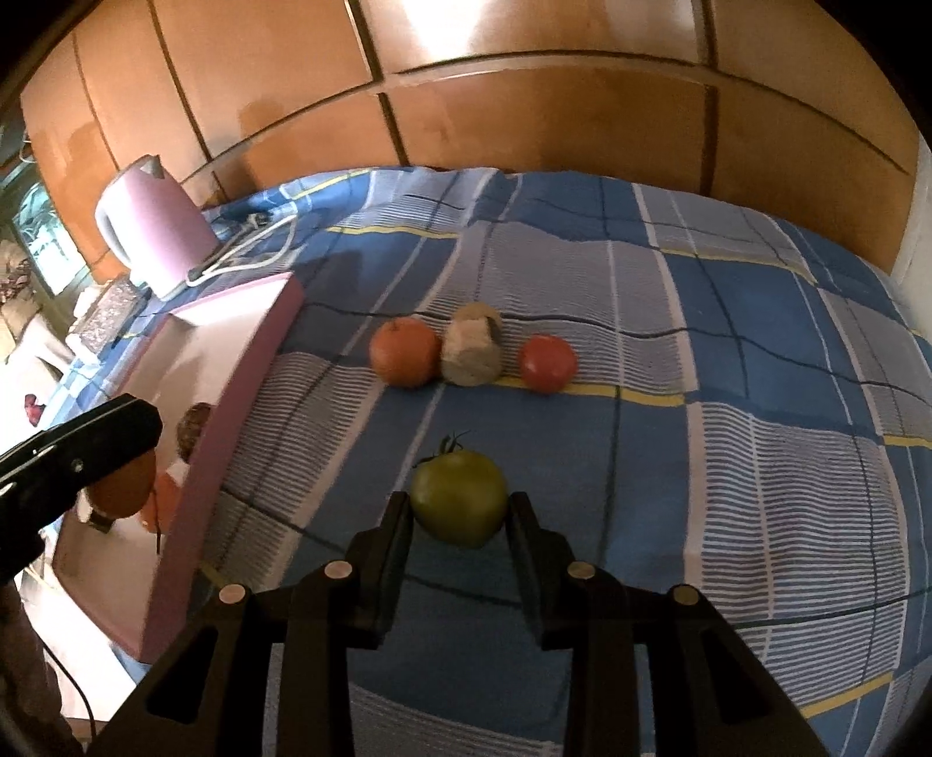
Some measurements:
> In OpenGL-style texture coordinates with v = 0 at the bottom of the image, which has the smaller v, the beige chunk or the green tomato at (459, 495)?
the green tomato
> If a cord tied at the lens exactly reached the green tomato at (459, 495), would it be too short for the beige chunk?
yes
